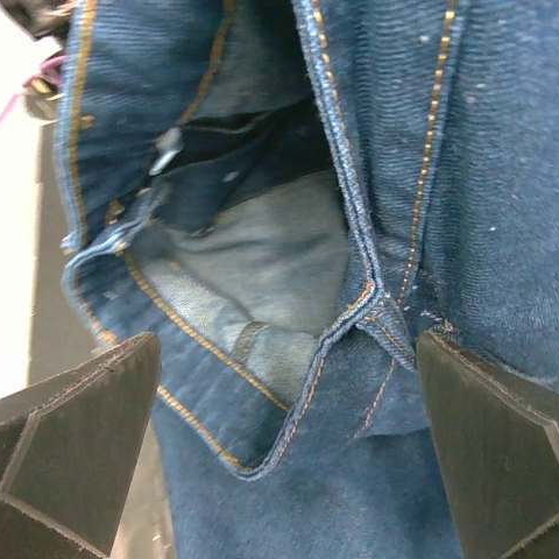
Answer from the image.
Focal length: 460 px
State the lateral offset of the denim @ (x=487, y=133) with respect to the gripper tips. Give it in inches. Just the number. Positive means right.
1.6
